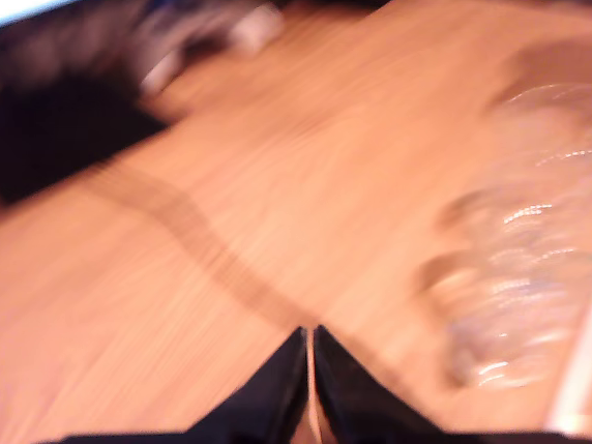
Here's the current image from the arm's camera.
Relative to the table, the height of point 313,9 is 0 cm.
